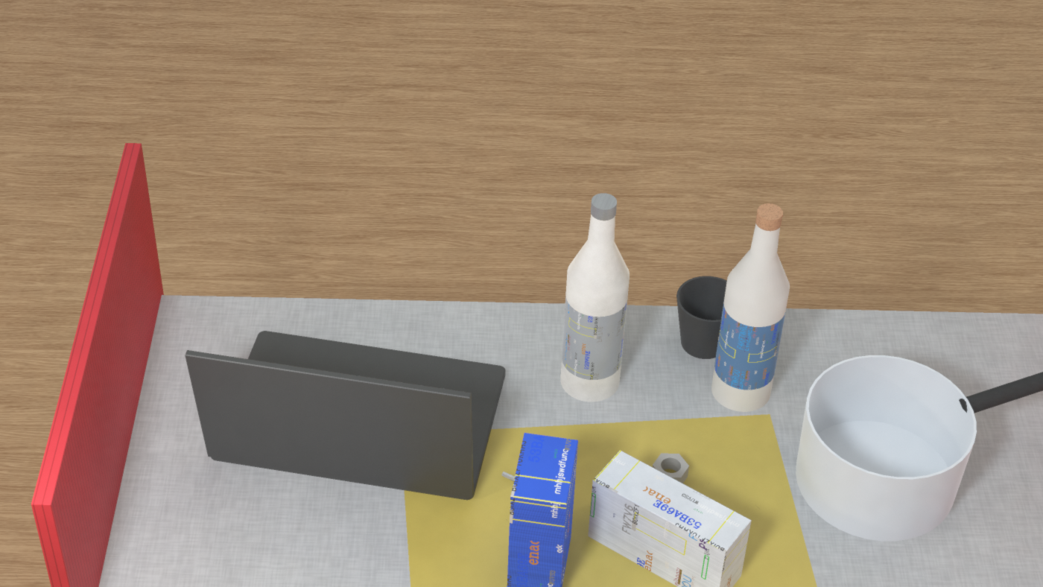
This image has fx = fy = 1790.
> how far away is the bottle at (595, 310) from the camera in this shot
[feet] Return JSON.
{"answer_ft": 7.1}
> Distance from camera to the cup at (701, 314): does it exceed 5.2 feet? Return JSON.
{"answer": true}
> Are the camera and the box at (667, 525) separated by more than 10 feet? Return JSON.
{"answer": false}
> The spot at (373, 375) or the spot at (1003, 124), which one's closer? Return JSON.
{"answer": "spot at (373, 375)"}
